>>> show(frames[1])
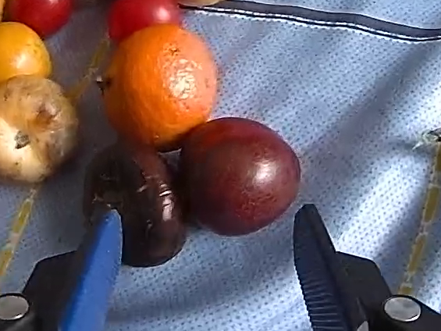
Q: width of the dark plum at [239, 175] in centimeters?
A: 3.8
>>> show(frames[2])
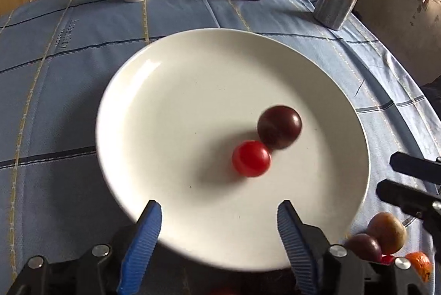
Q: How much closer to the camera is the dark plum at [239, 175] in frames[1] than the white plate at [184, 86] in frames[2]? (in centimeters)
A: 9.2
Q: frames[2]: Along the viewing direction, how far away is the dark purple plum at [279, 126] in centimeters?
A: 19.1
